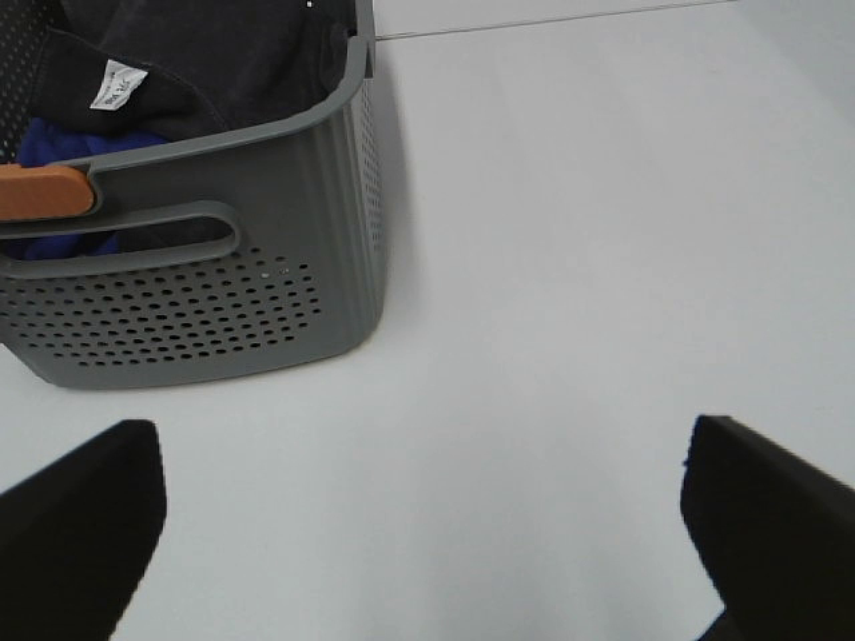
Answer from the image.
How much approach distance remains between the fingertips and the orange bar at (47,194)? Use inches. Something like 6.9 in.
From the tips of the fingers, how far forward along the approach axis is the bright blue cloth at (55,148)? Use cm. 36.3 cm forward.
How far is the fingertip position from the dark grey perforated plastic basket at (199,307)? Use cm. Roughly 27.3 cm.
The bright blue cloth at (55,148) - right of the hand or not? no
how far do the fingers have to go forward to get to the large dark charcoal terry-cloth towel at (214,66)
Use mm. Looks like 397 mm.
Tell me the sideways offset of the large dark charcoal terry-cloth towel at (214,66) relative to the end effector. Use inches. 5.7 in left to line up with the large dark charcoal terry-cloth towel at (214,66).
